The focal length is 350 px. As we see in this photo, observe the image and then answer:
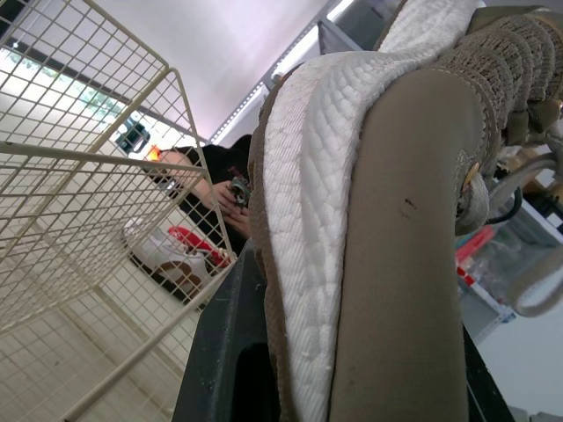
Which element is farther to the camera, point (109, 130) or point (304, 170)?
point (109, 130)

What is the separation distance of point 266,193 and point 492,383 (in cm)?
5.3

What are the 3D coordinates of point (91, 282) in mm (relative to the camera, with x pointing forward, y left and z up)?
(335, 188, -71)

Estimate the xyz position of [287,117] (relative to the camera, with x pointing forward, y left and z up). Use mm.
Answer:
(69, -1, 18)

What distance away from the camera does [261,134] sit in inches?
2.79

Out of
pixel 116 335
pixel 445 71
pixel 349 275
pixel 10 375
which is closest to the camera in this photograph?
pixel 349 275

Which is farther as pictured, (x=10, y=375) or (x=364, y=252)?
(x=10, y=375)

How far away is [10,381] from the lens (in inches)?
8.93

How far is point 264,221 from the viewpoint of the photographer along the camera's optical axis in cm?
6.3

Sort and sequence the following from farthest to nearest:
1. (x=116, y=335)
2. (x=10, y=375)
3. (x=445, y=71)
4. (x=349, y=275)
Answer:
(x=116, y=335) → (x=10, y=375) → (x=445, y=71) → (x=349, y=275)

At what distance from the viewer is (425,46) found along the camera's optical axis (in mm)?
105

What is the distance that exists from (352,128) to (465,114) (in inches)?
1.31

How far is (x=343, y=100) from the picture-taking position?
7.3 cm

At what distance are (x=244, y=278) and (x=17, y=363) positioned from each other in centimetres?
26.3

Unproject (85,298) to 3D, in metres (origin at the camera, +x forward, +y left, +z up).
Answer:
(0.326, 0.188, -0.084)

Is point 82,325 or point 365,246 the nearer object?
point 365,246

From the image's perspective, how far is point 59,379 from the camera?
0.251 m

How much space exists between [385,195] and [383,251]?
11 mm

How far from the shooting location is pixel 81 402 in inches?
9.42

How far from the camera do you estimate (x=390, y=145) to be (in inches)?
2.66

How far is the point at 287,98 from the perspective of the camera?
0.073 m
